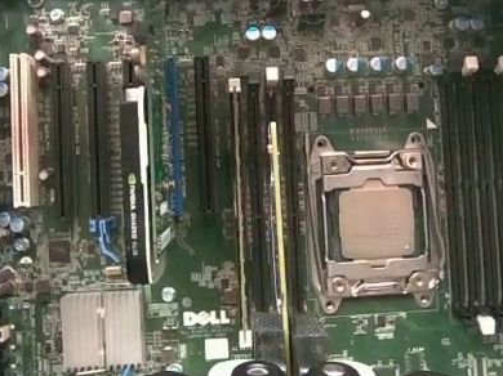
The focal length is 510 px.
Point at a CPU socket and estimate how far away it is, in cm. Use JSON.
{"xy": [374, 240], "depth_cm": 29.3}
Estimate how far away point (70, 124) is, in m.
0.292
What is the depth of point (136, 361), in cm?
28.4
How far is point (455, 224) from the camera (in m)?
0.300
